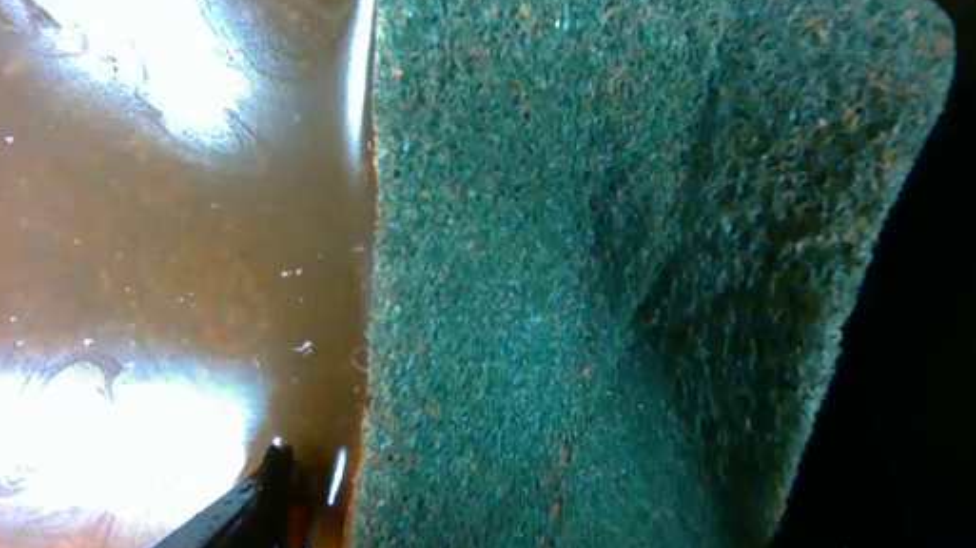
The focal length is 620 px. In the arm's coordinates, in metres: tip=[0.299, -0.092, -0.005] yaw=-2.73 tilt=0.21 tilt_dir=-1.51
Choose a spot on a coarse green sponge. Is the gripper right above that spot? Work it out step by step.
Coarse green sponge: at (586, 432)
Spot straight below the gripper: (495, 478)
Offset right in the picture ≈ 0.010 m
Offset up in the picture ≈ 0.018 m
Picture right, in the arm's axes = (cos(yaw), sin(yaw)) = (cos(-2.73), sin(-2.73)) = (-0.916, -0.400)
Picture up, in the arm's axes = (-sin(yaw), cos(yaw)) = (0.400, -0.916)
Move = offset right * picture right + offset up * picture up = 0.010 * (-0.916, -0.400) + 0.018 * (0.400, -0.916) = (-0.002, -0.020) m
Target = tip + move = (0.299, -0.092) + (-0.002, -0.020) = (0.297, -0.112) m
Distance to move = sqrt((-0.002)^2 + (-0.020)^2) = 0.02010 m
Lined up (within 0.02 m)? 0.02010 >= 0.02, so no
